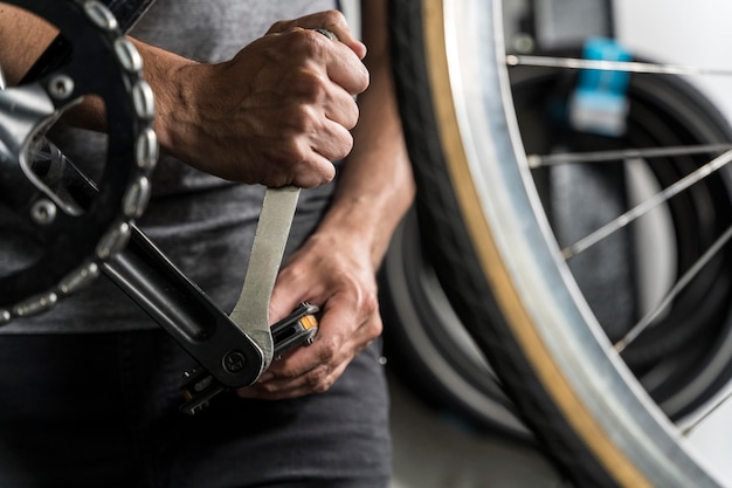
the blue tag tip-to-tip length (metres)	0.12
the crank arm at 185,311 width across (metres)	0.03
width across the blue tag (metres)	0.06
